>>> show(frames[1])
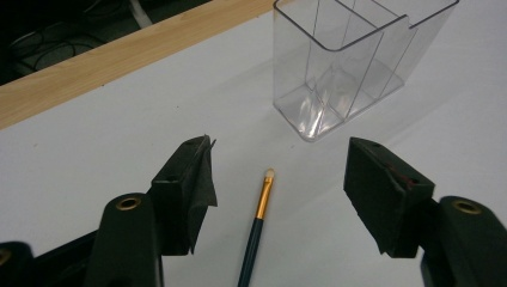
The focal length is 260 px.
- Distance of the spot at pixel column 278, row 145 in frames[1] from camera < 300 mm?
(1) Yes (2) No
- 1
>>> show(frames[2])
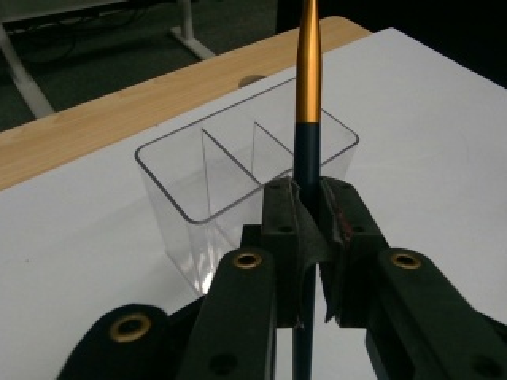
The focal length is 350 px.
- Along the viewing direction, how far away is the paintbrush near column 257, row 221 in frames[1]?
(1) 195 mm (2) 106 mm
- 1
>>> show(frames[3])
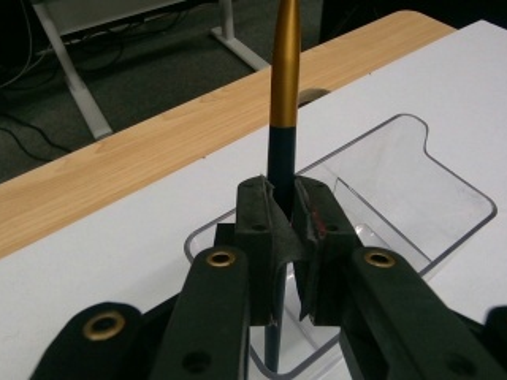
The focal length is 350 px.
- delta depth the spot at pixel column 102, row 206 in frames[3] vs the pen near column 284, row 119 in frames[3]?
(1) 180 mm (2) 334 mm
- 1
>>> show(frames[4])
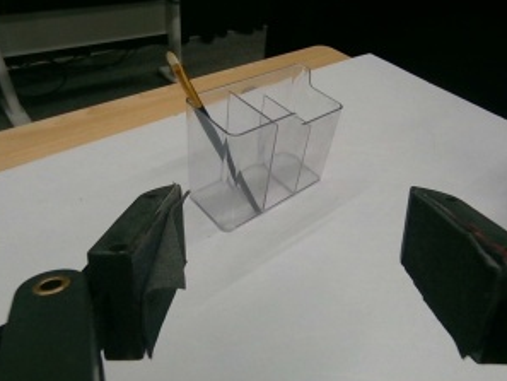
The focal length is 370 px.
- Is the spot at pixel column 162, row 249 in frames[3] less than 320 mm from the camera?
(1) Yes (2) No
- 1
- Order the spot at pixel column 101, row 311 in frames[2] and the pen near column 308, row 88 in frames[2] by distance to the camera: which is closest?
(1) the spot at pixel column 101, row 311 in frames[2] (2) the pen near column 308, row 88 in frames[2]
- 2
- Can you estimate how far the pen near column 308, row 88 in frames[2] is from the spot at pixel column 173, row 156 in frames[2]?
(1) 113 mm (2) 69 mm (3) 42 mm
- 1
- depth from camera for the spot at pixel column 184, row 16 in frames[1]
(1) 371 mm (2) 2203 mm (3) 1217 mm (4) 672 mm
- 1
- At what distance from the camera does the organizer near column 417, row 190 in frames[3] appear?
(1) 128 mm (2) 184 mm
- 2
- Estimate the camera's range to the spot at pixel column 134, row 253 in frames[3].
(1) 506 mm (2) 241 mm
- 2
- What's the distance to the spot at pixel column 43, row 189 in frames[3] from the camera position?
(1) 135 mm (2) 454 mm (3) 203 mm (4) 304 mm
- 4
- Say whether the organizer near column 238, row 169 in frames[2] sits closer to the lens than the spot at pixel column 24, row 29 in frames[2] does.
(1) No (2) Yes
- 2
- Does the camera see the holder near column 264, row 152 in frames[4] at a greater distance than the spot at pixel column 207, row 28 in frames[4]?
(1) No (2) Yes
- 1
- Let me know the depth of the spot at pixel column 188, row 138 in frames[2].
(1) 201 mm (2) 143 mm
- 1
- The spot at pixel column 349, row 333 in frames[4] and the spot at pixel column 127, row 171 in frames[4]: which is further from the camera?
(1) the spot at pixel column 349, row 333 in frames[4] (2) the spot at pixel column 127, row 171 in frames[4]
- 2
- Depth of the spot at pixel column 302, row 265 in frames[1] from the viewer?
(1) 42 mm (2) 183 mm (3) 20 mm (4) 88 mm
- 2
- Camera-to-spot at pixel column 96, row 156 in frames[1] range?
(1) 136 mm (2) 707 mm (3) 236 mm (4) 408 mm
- 3
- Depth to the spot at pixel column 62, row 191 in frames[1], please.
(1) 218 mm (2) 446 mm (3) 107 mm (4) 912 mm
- 1
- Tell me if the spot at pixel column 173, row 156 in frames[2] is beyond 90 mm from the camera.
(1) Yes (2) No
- 1
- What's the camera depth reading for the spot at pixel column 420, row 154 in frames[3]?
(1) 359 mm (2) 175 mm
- 2
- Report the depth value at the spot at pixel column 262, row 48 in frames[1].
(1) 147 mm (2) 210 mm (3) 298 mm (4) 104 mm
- 3
